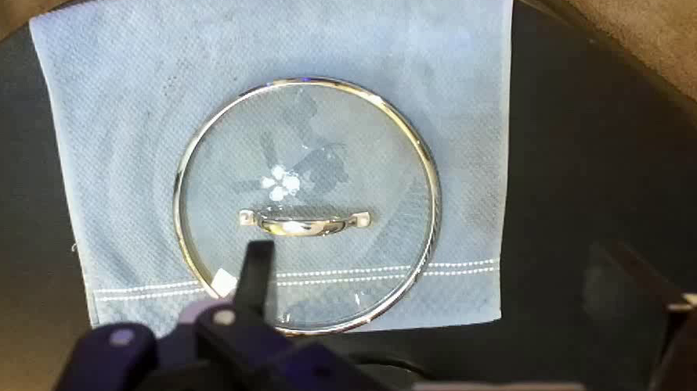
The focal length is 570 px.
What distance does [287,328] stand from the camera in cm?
57.1

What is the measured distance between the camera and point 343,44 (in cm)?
52.6

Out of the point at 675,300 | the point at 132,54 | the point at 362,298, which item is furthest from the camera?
the point at 362,298

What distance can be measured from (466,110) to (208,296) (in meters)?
0.311

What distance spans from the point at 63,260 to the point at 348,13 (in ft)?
1.225

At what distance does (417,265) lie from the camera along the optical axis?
1.849 feet

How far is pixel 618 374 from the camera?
58.9 cm

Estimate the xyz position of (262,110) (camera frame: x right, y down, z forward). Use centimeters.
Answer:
(-8.0, -7.9, 53.6)

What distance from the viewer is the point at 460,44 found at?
528mm

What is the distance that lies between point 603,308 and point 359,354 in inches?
17.91

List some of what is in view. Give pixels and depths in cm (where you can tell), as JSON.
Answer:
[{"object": "shiny handle", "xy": [301, 226], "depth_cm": 55.5}, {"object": "glass lid", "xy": [315, 188]}]

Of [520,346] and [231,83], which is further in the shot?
[520,346]

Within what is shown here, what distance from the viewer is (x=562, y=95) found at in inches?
21.19

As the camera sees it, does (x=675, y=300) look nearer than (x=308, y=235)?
Yes

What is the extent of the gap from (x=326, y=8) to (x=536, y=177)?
251mm

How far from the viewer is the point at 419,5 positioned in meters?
0.520

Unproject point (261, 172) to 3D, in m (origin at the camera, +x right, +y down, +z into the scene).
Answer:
(-0.084, -0.022, 0.547)

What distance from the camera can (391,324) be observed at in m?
0.577
